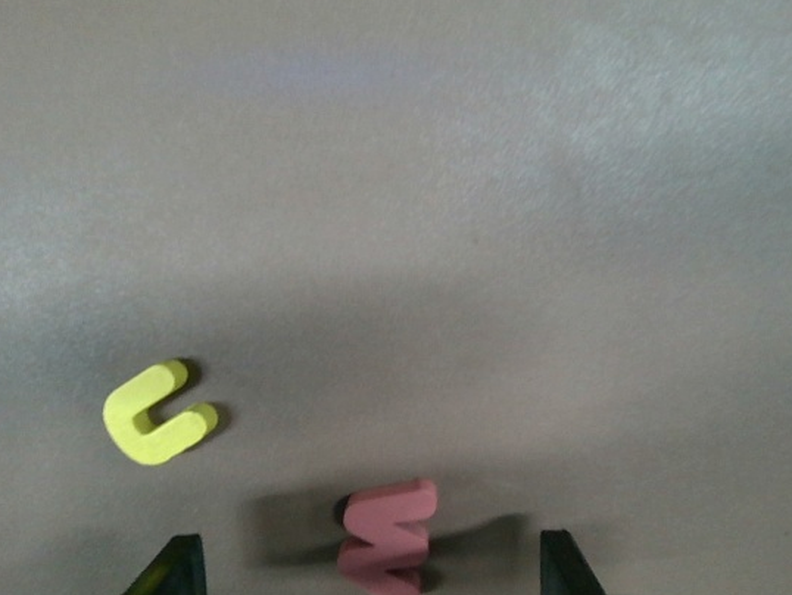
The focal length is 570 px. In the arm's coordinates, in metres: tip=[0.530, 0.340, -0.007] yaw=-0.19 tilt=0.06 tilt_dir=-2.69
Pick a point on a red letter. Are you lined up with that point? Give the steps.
Red letter: at (389, 541)
Where the gripper would land: (373, 539)
Gap right in the picture ≈ 0.005 m
Gap up in the picture ≈ 0.005 m
Picture right, in the arm's axes = (cos(yaw), sin(yaw)) = (cos(-0.19), sin(-0.19)) = (0.982, -0.189)
Picture up, in the arm's axes = (-sin(yaw), cos(yaw)) = (0.189, 0.982)
Move = gap right × picture right + gap up × picture up = 0.005 × (0.982, -0.189) + 0.005 × (0.189, 0.982) = (0.006, 0.004) m
New position = tip + move = (0.530, 0.340) + (0.006, 0.004) = (0.536, 0.344) m
Length of the move = √(0.006² + 0.004²) = 0.007 m
Lined up (within 0.02 m)? 0.007 < 0.02, so yes
